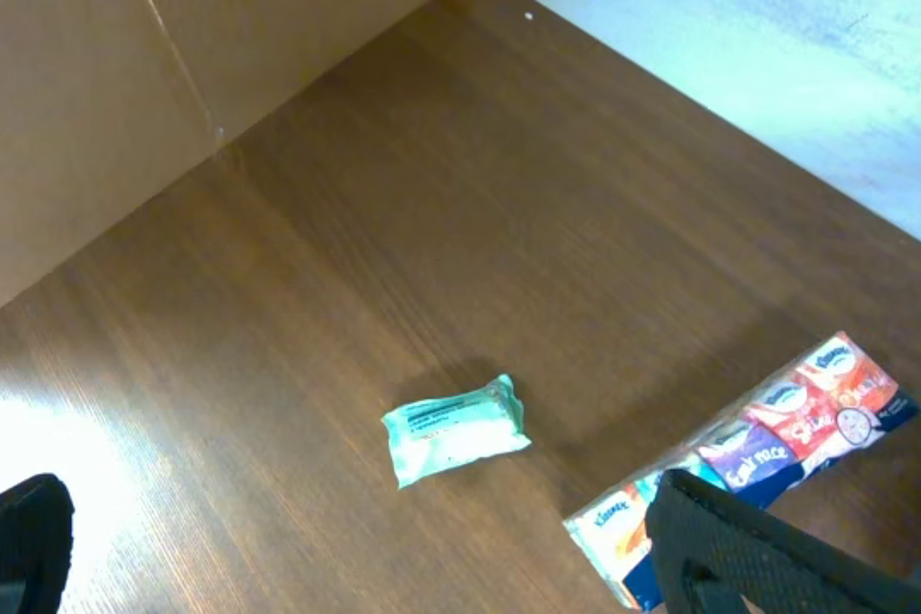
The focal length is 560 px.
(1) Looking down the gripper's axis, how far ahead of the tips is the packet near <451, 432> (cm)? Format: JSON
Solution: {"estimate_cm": 28.4}
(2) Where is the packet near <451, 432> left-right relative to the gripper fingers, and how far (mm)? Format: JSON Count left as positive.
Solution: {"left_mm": -56}
